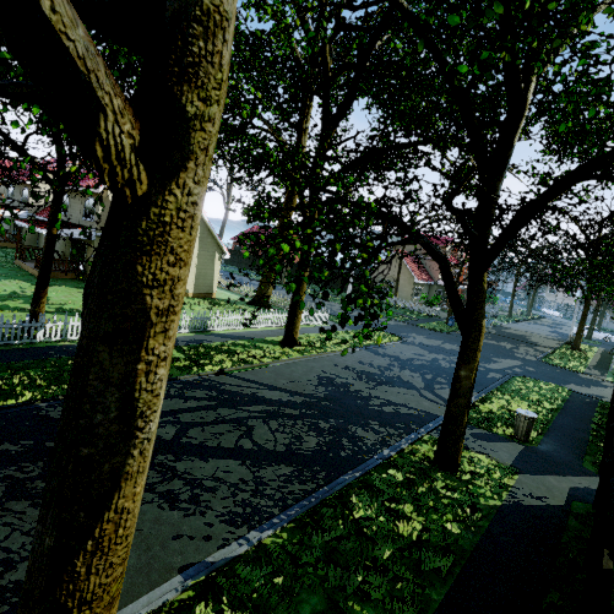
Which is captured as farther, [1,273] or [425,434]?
[1,273]

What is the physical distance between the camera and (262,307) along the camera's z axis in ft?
95.9

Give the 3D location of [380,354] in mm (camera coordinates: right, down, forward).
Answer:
(4139, 2642, 22708)

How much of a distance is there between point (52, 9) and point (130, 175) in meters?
0.72

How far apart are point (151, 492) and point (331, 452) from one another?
4757 millimetres

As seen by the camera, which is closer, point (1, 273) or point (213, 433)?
point (213, 433)

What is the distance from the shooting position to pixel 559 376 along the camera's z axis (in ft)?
84.8

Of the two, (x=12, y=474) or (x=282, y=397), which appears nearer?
(x=12, y=474)

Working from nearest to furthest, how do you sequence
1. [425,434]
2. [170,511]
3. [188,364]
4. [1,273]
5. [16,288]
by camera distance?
[170,511], [425,434], [188,364], [16,288], [1,273]

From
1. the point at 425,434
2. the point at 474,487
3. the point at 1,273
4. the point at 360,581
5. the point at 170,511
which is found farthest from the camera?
the point at 1,273

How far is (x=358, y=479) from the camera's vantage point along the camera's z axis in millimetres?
9992

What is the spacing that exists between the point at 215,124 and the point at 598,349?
50.3 m

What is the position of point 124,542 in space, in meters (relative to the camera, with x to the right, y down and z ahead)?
(-1.08, 1.38, 2.39)

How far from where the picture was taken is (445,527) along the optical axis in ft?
28.5

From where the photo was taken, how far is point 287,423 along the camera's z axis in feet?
39.8

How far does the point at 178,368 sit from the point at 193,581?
9261 mm

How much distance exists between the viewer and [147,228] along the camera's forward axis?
205 centimetres

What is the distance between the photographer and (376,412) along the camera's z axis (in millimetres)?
14335

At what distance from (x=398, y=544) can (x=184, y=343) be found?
12.3m

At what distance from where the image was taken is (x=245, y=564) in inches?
270

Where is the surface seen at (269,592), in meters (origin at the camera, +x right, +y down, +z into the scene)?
(-0.60, 4.38, 6.39)

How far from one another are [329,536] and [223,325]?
600 inches

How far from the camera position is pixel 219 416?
1174 centimetres
